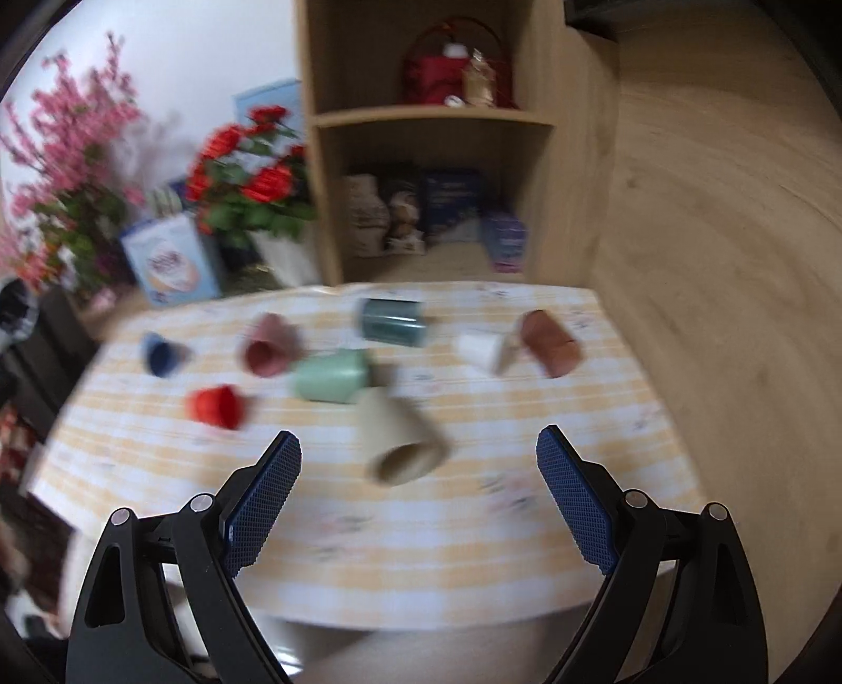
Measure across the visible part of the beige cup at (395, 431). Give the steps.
Real span ≈ 11.4 cm
Opposite edges: (381, 387), (412, 480)
Apparent span = sqrt((412 - 381)^2 + (480 - 387)^2) = 98 px
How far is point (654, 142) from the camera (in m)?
0.312
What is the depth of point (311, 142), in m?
0.433
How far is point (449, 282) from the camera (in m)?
0.647
